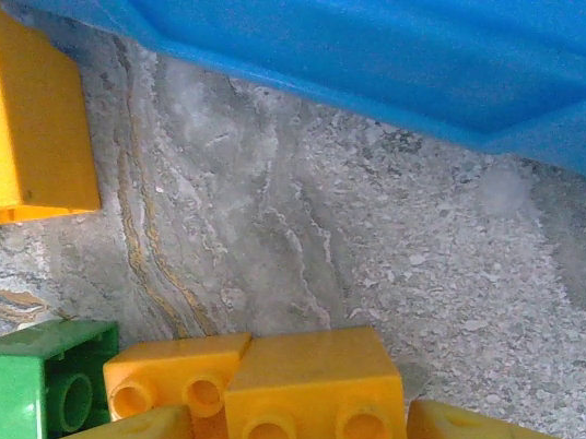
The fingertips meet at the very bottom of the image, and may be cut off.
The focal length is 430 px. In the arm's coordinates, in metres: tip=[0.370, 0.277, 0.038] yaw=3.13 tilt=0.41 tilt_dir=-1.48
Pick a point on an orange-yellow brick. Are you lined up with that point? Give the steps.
Orange-yellow brick: pixel (315, 399)
Where the gripper would land: (301, 424)
Error right in the picture ≈ 0.003 m
Error up in the picture ≈ 0.011 m
Picture right, in the arm's axes = (cos(yaw), sin(yaw)) = (cos(3.13), sin(3.13)) = (-1.000, 0.012)
Picture up, in the arm's axes = (-sin(yaw), cos(yaw)) = (-0.012, -1.000)
Move = error right × picture right + error up × picture up = 0.003 × (-1.000, 0.012) + 0.011 × (-0.012, -1.000) = (-0.003, -0.011) m
Target = tip + move = (0.370, 0.277) + (-0.003, -0.011) = (0.367, 0.266) m
Distance to move = √((-0.003)² + (-0.011)²) = 0.011 m
Lined up (within 0.02 m)? 0.011 < 0.02, so yes
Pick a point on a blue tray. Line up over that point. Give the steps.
Blue tray: pixel (537, 79)
Where the gripper would land: (301, 424)
Error right in the picture ≈ 0.033 m
Error up in the picture ≈ 0.059 m
Picture right, in the arm's axes = (cos(yaw), sin(yaw)) = (cos(3.13), sin(3.13)) = (-1.000, 0.012)
Picture up, in the arm's axes = (-sin(yaw), cos(yaw)) = (-0.012, -1.000)
Move = error right × picture right + error up × picture up = 0.033 × (-1.000, 0.012) + 0.059 × (-0.012, -1.000) = (-0.034, -0.059) m
Target = tip + move = (0.370, 0.277) + (-0.034, -0.059) = (0.336, 0.218) m
Distance to move = √((-0.034)² + (-0.059)²) = 0.068 m
Lined up before the move (within 0.02 m)? 0.068 ≥ 0.02, so no
